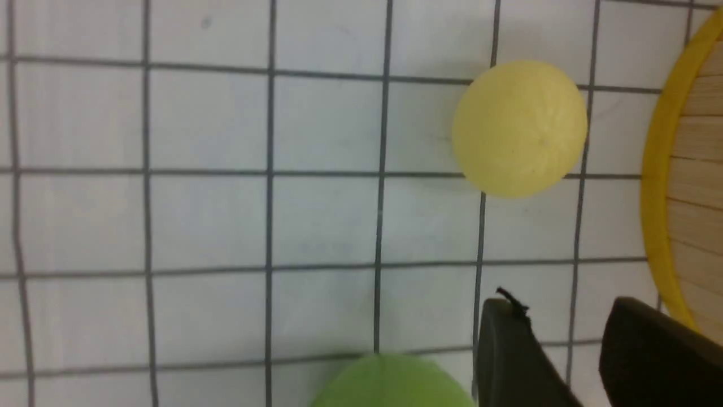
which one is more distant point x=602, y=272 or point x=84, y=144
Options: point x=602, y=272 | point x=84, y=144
point x=602, y=272

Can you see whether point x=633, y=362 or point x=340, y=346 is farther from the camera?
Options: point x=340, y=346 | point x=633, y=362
point x=340, y=346

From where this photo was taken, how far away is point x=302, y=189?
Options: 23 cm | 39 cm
23 cm

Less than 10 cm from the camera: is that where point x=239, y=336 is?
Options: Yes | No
No

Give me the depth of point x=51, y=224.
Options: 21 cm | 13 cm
21 cm

